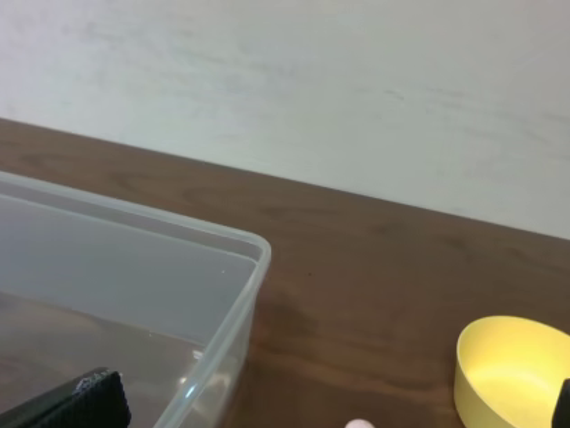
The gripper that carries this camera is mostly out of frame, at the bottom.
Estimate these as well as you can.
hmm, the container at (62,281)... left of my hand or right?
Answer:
Left
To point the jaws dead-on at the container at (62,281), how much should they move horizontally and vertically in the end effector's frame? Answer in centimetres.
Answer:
19.9 centimetres left and 8.7 centimetres down
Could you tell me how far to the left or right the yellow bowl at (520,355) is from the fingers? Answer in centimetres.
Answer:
14.9 centimetres right
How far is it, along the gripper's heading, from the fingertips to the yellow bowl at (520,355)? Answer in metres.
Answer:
Around 0.221 metres
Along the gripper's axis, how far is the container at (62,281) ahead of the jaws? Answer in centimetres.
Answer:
Around 21.2 centimetres
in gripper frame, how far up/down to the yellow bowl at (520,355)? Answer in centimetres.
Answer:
15.7 centimetres down
